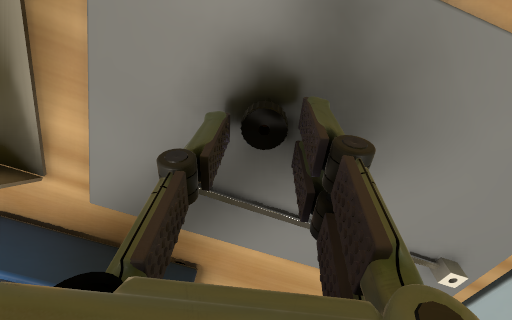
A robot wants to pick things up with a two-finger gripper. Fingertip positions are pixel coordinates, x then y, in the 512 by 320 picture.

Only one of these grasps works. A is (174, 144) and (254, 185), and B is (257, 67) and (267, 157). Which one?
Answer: B

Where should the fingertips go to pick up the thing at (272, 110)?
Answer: [[227, 114], [305, 120]]

